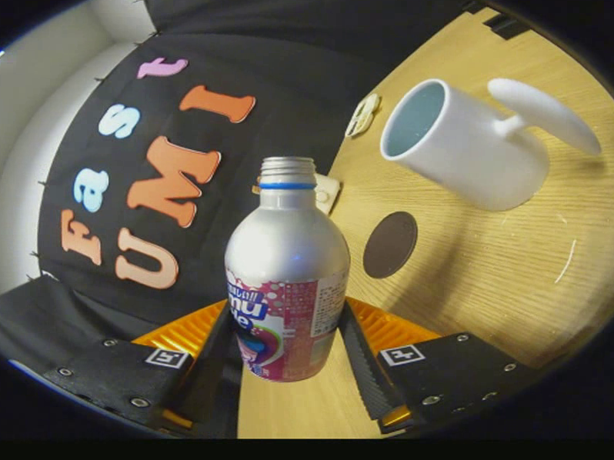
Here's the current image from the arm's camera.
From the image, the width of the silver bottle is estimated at 5.7 cm.
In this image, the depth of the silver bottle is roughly 10.0 cm.
